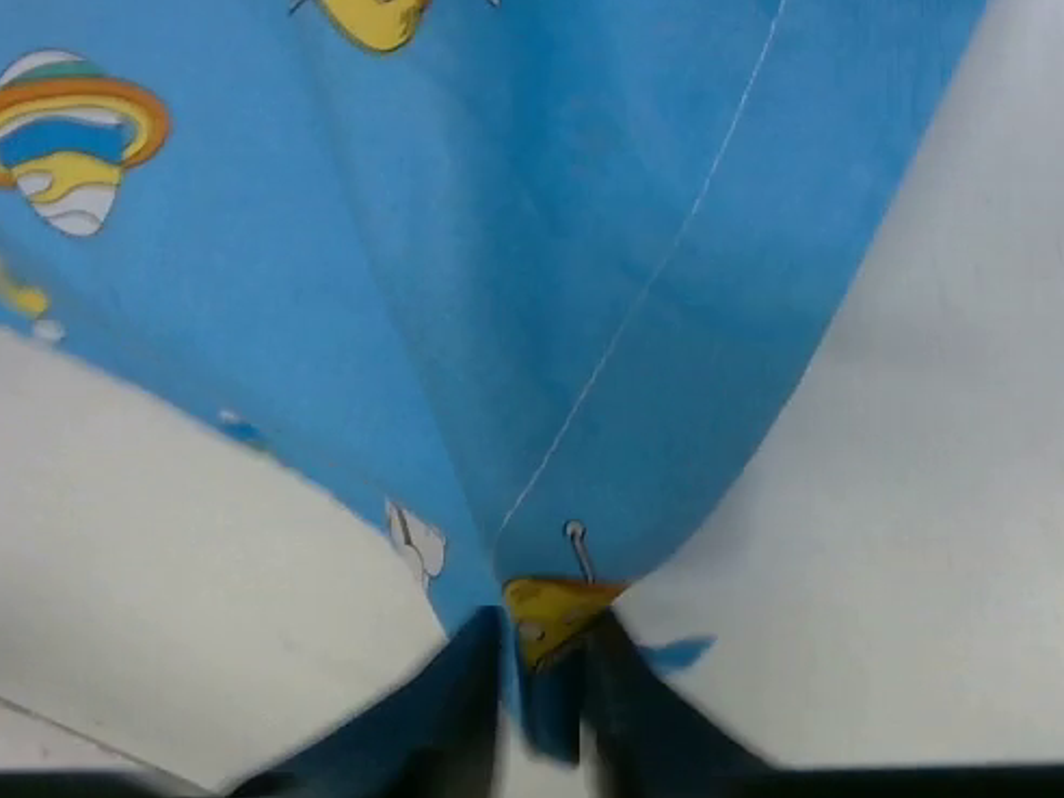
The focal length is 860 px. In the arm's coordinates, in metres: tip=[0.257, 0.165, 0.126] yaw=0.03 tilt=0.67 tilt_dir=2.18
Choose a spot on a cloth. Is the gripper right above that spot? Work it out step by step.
Cloth: at (496, 254)
Where the gripper would land: (700, 472)
Offset right in the picture: about -0.037 m
Offset up in the picture: about 0.059 m
Picture right, in the arm's axes = (cos(yaw), sin(yaw)) = (cos(0.03), sin(0.03)) = (1.000, 0.030)
Picture up, in the arm's axes = (-sin(yaw), cos(yaw)) = (-0.030, 1.000)
Move = offset right * picture right + offset up * picture up = -0.037 * (1.000, 0.030) + 0.059 * (-0.030, 1.000) = (-0.039, 0.058) m
Goal = tip + move = (0.257, 0.165) + (-0.039, 0.058) = (0.218, 0.223) m
Length of the move = sqrt((-0.039)^2 + 0.058^2) = 0.070 m
Lined up (within 0.02 m)? 0.070 >= 0.02, so no
